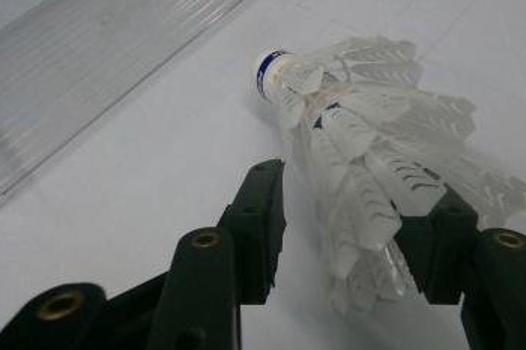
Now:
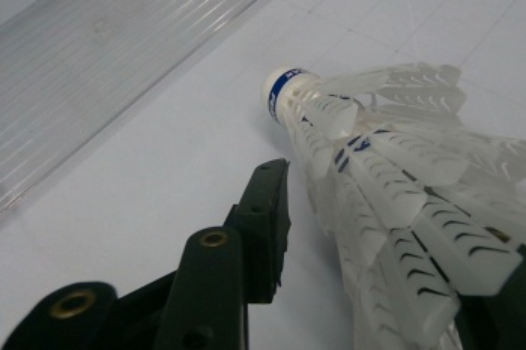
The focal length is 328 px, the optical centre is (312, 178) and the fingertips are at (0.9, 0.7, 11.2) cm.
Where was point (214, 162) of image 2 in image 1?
[209, 136]
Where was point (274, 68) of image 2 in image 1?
[262, 51]
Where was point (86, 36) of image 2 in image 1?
[94, 28]
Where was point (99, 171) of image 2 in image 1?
[107, 145]
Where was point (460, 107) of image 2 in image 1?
[419, 79]
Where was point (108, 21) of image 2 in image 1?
[114, 15]
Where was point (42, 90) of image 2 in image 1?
[54, 76]
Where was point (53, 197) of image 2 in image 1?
[64, 168]
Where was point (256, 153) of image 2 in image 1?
[247, 128]
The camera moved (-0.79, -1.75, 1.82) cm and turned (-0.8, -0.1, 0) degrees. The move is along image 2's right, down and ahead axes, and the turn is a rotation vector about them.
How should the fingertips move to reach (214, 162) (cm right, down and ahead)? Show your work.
Match in image 1: (209, 136)
Lens distortion: small
With the camera's turn undone = (209, 136) rotated by (0.8, 0.1, 0) degrees = (209, 131)
Shift in y = 131 - 162 = -31 px
Pixels from centre = 131 - 178 = -47 px
Depth = (focal length * move down - pixels from centre * move ahead) / shift = (328 * (-1.75) - (-47) * 1.82) / (-31) = (-574 - (-85.54)) / (-31) = -488.46 / (-31) = 15.8 cm
Right of the camera = (x - centre x) * depth / focal length = (214 - 312) * 15.8 / 328 = -4.7 cm
Down from the camera = (y - centre y) * depth / focal length = (162 - 178) * 15.8 / 328 = -0.8 cm
From the fingertips = (right, down, depth) - fingertips = (-4.7, -0.8, 15.8) - (0.9, 0.7, 11.2) = (-5.6, -1.5, 4.6) cm
Would closing now pinch that exact spot? no
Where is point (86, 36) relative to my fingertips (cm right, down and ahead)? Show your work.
Match in image 1: (94, 28)
Lens distortion: small, but the point shifts too little to triangulate reliably
Depth ≈ 21.2 cm
Right of the camera ≈ -14.8 cm
Down from the camera ≈ -9.3 cm
From the fingertips = (right, down, depth) - fingertips = (-14.8, -9.3, 21.2) - (0.9, 0.7, 11.2) = (-15.7, -10.0, 10.0) cm
Would closing now pinch that exact spot? no
